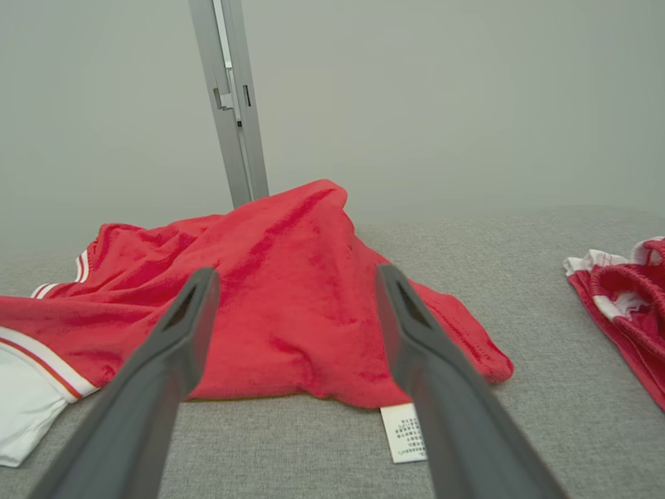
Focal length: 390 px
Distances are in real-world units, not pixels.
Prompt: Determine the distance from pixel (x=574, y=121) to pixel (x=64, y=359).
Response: 80.2 centimeters

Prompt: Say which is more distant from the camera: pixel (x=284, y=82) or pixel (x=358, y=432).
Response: pixel (x=284, y=82)

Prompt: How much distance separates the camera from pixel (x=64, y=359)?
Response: 25.7 centimeters

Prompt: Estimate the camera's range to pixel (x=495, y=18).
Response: 62.2 centimeters

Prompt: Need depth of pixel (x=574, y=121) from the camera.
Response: 69.9 centimeters

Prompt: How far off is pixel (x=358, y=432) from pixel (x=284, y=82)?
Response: 58.6 centimeters

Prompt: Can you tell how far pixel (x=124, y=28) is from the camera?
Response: 59.7 centimeters

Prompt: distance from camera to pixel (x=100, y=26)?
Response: 59.2 centimeters

